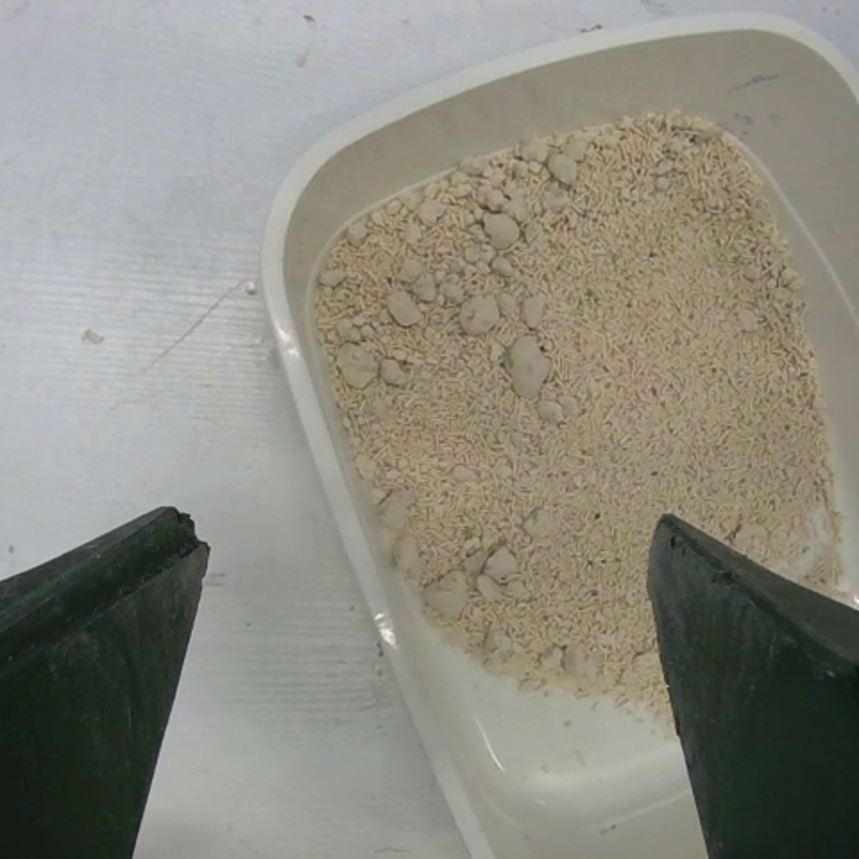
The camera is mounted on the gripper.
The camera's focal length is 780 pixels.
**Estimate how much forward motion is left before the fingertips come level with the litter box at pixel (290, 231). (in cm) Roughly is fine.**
16 cm

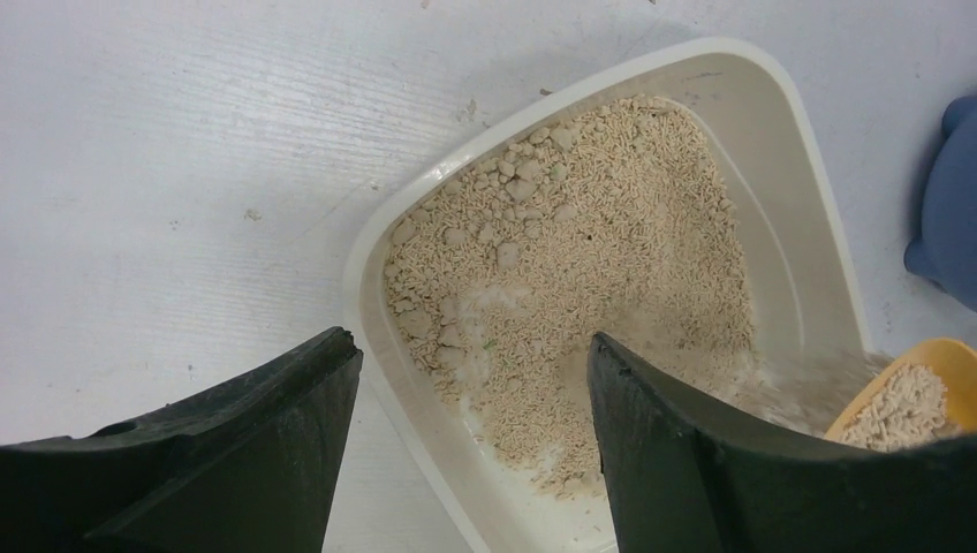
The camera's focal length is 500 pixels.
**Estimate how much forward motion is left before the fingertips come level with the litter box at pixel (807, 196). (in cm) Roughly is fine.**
15 cm

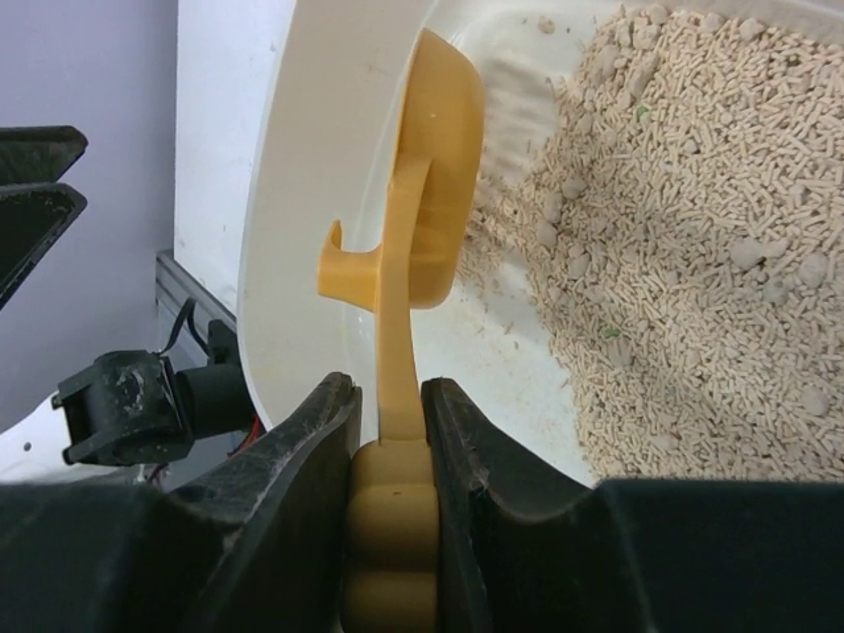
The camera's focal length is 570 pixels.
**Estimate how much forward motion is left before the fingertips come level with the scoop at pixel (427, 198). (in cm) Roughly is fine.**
7 cm

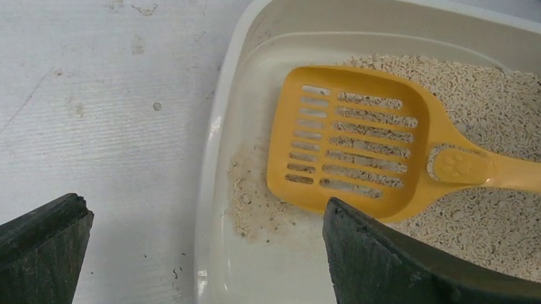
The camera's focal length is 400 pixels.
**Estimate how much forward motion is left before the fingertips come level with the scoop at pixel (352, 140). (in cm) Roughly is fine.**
11 cm

